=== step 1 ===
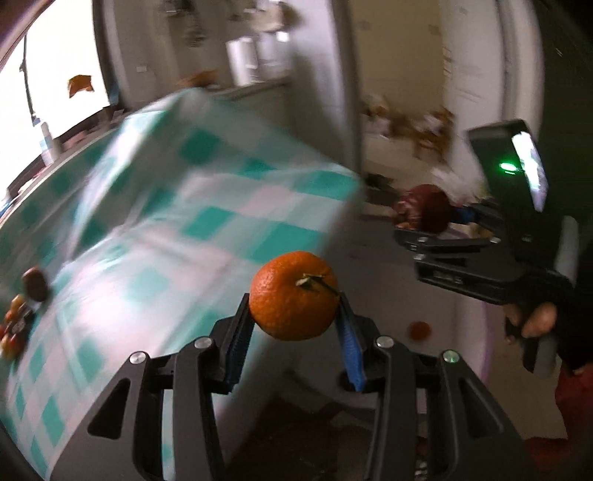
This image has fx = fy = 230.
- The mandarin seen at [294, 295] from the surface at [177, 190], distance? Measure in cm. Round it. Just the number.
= 30
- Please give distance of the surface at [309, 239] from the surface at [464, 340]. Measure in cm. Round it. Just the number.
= 34
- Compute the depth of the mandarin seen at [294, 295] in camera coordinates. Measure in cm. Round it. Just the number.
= 9
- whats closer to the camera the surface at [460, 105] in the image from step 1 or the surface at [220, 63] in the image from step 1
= surface at [220, 63] in the image from step 1
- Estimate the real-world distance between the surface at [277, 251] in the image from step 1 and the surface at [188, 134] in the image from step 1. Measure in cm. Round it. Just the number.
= 27
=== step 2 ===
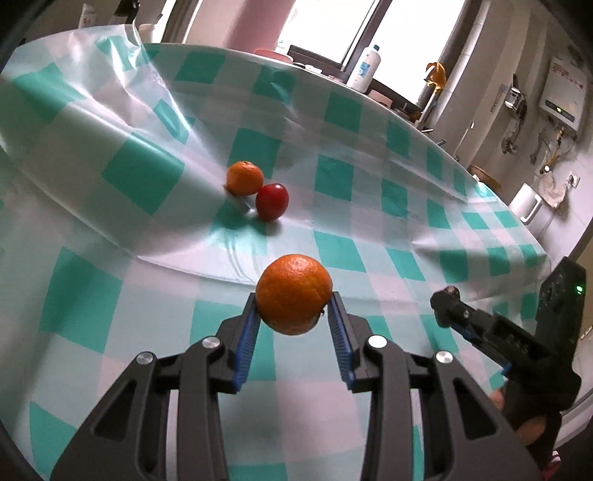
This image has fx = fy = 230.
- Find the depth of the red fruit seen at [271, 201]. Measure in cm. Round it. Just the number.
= 23
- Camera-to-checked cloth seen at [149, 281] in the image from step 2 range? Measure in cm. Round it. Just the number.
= 14
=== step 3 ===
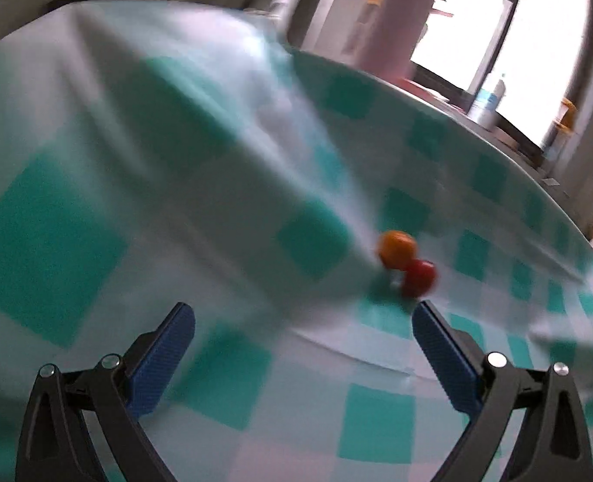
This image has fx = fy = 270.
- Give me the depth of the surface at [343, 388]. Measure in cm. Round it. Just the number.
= 16
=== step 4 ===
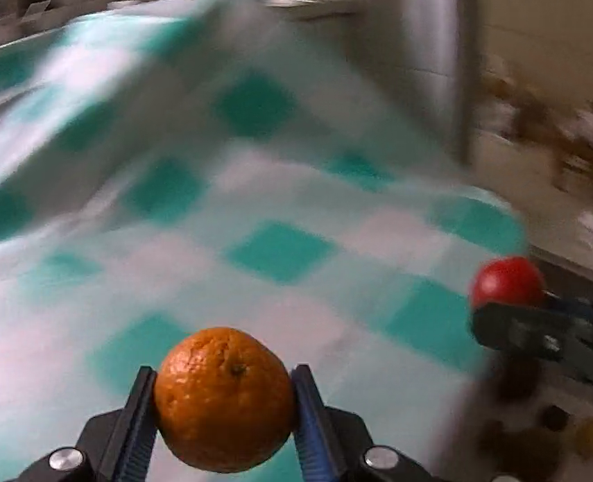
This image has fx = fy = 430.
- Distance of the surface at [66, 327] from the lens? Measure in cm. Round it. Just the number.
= 22
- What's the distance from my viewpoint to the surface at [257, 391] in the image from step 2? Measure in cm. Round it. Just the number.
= 12
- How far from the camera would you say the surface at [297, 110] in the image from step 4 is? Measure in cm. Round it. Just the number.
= 36
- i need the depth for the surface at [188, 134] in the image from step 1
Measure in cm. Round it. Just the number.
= 31
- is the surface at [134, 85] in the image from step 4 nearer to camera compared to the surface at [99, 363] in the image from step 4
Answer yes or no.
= No
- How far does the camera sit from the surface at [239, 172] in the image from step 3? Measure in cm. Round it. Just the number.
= 13
